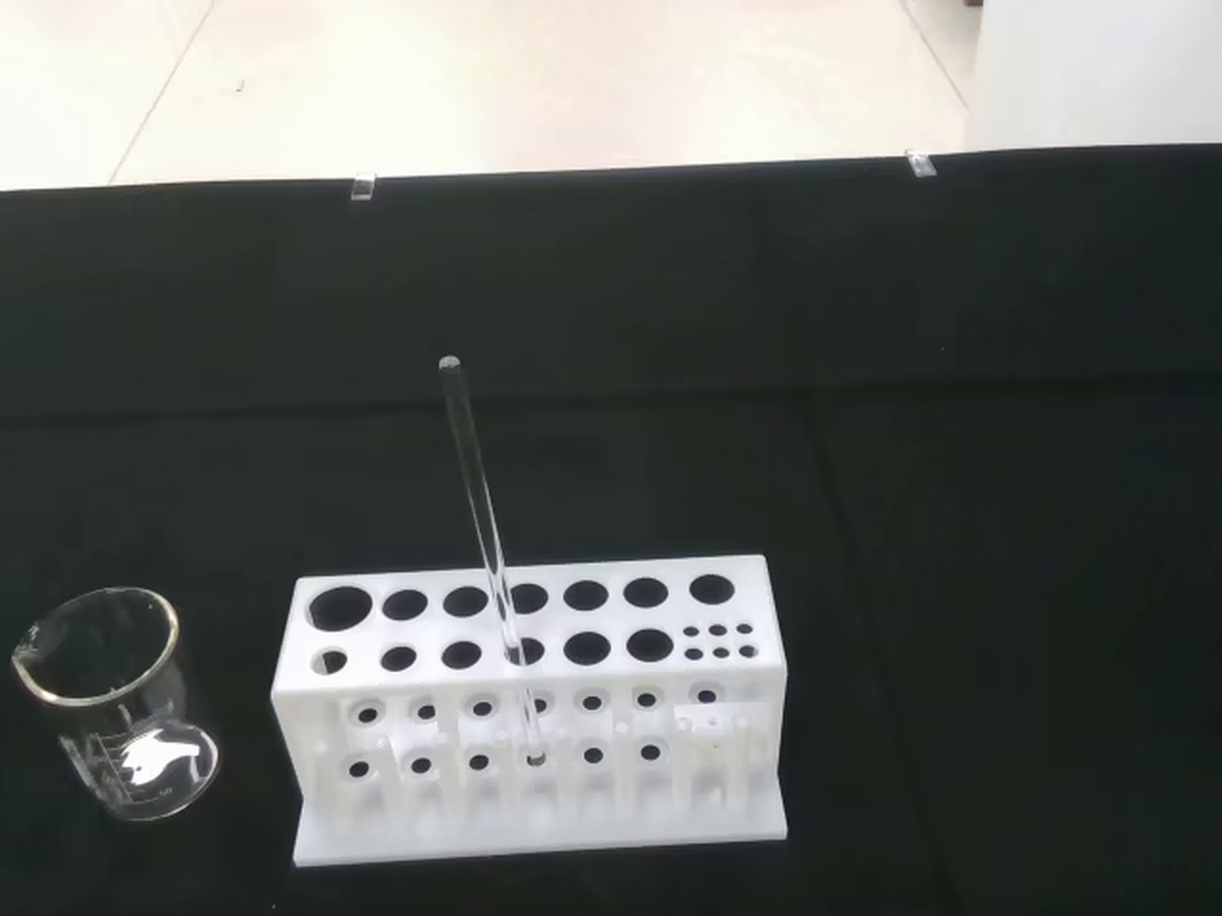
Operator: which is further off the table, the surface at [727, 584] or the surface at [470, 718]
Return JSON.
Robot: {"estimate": "surface at [727, 584]"}
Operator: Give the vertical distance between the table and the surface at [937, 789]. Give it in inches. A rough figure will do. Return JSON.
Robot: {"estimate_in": 0}
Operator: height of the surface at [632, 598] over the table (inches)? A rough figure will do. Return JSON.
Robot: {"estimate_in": 3}
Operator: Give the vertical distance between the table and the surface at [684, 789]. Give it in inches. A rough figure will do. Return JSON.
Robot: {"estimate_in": 1}
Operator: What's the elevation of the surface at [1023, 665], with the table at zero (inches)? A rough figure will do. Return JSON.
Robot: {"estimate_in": 0}
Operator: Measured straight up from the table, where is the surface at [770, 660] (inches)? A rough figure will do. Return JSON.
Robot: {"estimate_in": 3}
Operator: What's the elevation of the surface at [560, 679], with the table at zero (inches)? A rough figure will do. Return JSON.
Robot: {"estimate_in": 3}
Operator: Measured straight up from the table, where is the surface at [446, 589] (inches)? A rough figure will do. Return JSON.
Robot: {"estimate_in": 3}
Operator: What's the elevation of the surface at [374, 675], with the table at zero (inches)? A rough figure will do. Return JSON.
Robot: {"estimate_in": 3}
